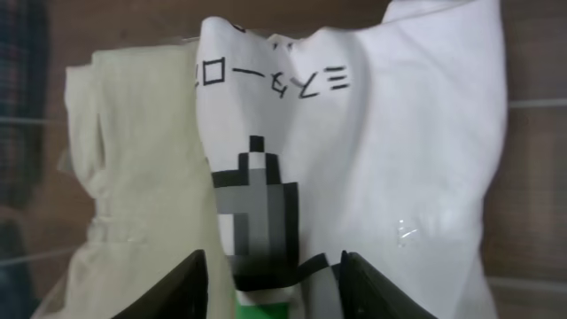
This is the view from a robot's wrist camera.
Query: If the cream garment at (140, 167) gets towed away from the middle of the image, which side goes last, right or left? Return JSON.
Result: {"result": "right"}
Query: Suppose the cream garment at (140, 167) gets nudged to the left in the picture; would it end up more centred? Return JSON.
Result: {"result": "no"}
